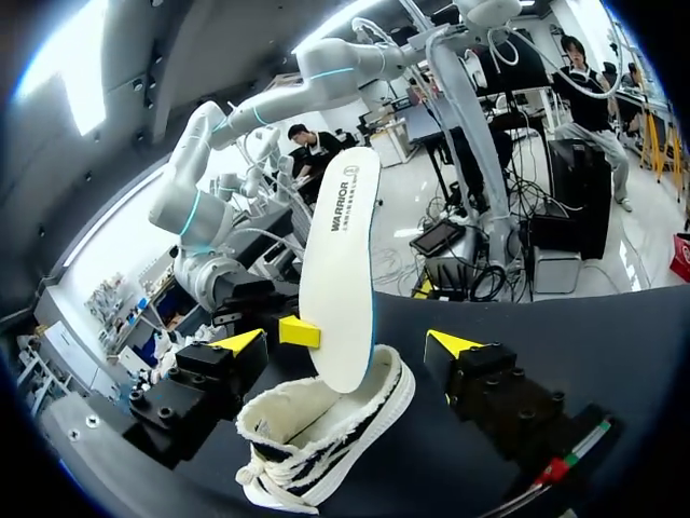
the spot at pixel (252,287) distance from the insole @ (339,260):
140 mm
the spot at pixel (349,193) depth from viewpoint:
214 mm
